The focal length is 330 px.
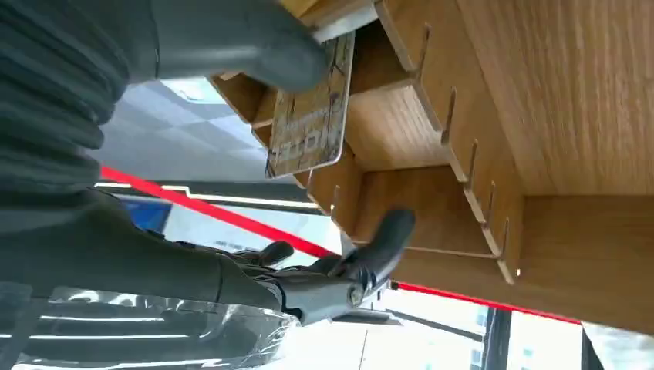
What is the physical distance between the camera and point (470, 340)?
325.6cm

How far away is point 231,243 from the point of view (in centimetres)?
414.0

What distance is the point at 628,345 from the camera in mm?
666

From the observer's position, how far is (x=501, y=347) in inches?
117.42

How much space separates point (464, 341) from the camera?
3.276 metres

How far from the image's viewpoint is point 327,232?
3329 mm

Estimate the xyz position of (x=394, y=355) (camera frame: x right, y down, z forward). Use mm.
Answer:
(743, 1871, 3685)

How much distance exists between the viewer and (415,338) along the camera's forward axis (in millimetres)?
3604

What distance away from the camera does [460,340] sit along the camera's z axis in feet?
10.844

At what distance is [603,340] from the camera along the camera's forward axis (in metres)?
0.705
